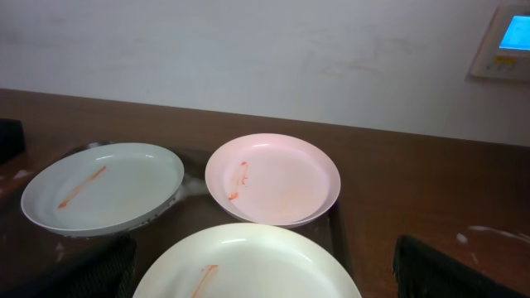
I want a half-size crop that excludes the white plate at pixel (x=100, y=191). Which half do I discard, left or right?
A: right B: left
B

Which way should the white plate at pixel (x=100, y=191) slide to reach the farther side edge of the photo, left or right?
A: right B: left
A

